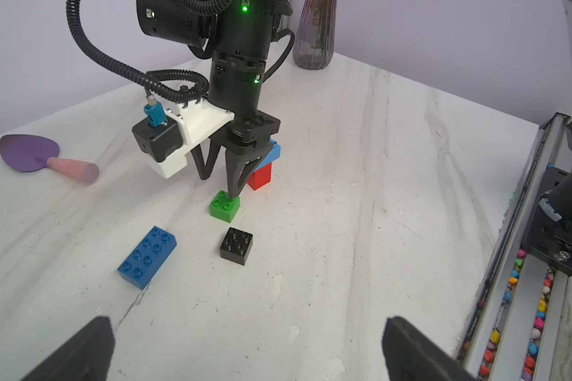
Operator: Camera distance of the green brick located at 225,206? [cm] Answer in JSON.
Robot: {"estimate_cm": 37.8}
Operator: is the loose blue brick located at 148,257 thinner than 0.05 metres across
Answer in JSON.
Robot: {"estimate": true}
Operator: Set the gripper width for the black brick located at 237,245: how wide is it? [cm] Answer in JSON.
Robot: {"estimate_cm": 3.7}
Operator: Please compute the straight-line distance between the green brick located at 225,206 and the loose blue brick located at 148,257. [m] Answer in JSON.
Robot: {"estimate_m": 0.113}
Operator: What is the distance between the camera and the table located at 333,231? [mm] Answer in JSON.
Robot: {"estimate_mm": 374}
